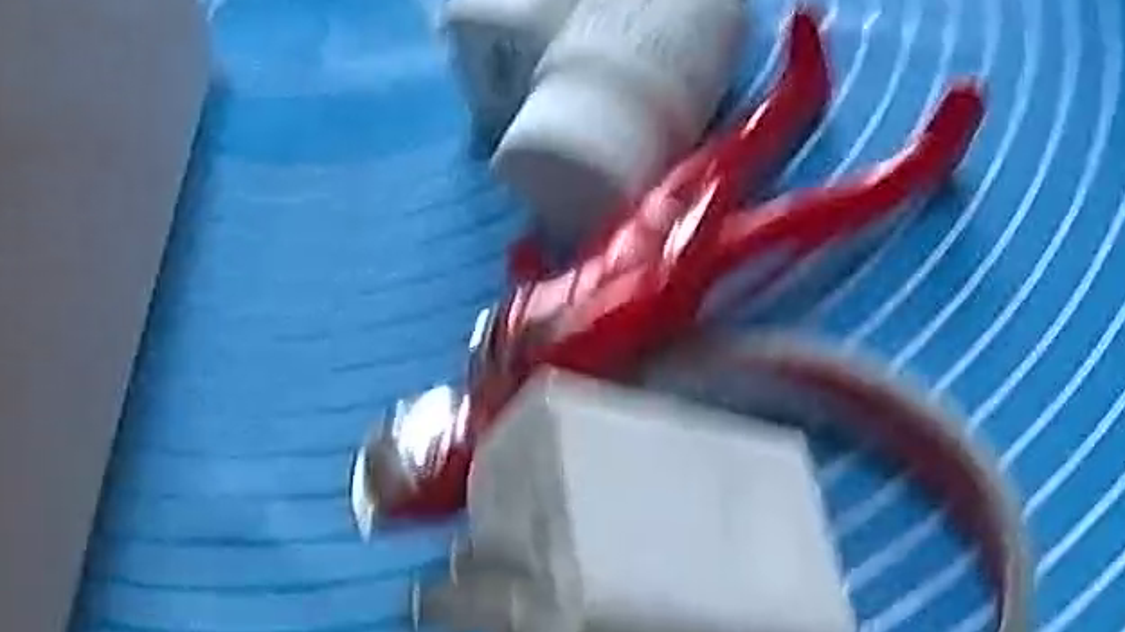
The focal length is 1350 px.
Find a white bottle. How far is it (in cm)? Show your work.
Pixel: (629, 81)
Opposite edges: (553, 41), (698, 139)
Size in the image = √((698 - 553)² + (139 - 41)²) = 175 px
Physical size ≈ 3.6 cm
Depth = focal length × physical size / size in the image = 1350 × 3.6 / 175 = 27.8 cm
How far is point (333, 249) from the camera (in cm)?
28.4
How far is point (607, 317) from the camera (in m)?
0.223
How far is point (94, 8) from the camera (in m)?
0.228
